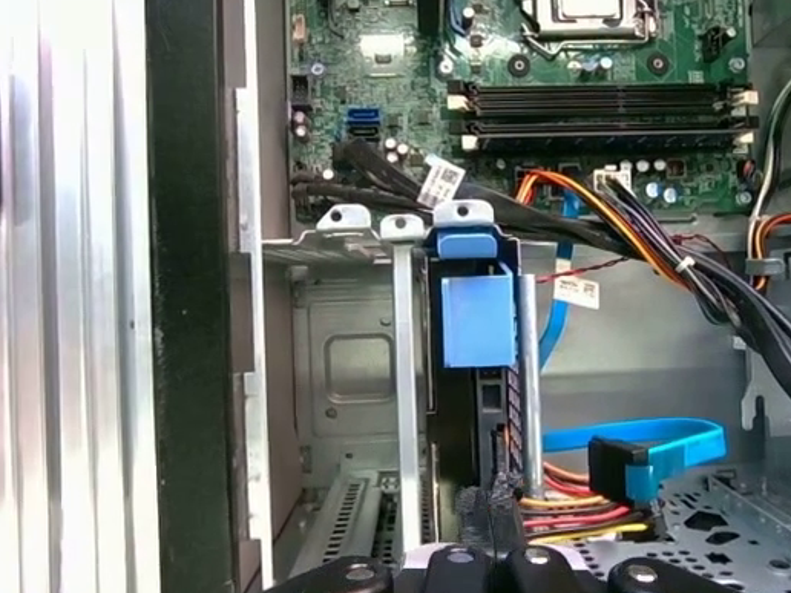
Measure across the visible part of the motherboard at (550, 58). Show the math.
True size ≈ 24.2 cm
Opposite edges: (288, 58), (747, 58)
Size in the image = 747 - 288 = 459 px
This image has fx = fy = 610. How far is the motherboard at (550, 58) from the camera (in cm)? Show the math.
Distance = focal length × true size / size in the image = 610 × 24.2 / 459 = 32.2 cm
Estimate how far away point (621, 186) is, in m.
0.28
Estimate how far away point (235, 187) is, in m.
0.16
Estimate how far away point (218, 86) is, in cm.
15.6
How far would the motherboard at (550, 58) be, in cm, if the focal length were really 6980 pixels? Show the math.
Distance = focal length × true size / size in the image = 6980 × 24.2 / 459 = 368.0 cm
